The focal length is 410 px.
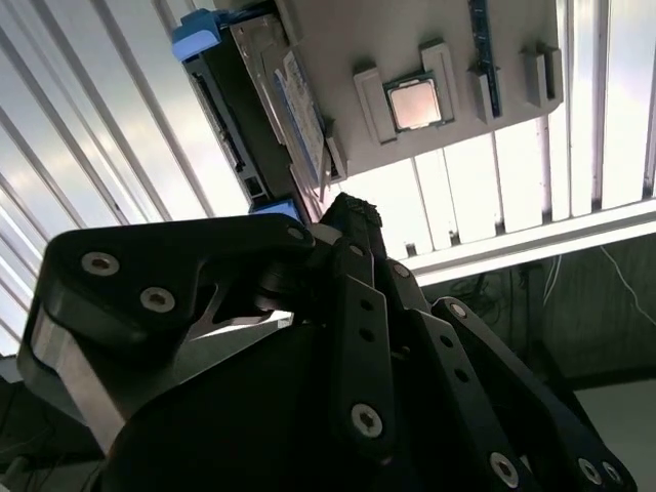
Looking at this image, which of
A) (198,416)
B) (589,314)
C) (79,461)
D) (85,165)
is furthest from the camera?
(79,461)

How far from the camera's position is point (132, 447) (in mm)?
54

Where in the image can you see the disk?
[298,111]

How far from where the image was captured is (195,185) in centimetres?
34.6

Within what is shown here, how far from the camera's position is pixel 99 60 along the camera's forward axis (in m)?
0.293

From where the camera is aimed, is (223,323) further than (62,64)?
No

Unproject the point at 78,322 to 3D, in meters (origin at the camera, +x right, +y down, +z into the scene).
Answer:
(-0.042, 0.013, 0.069)

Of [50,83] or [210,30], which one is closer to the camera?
[210,30]

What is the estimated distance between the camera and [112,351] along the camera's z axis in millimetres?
69

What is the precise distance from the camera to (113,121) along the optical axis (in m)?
0.317

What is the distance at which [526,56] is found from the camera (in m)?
0.270

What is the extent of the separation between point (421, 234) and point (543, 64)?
15.9 centimetres

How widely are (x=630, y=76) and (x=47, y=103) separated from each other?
0.434m

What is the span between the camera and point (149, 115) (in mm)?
313

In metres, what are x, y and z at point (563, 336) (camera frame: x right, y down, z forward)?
(0.897, 0.350, 1.525)

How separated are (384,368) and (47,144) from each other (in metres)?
0.361

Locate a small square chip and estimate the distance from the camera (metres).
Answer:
[415, 101], 0.285 metres

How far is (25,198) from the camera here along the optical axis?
355 millimetres

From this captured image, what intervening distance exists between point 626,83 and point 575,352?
1.576m
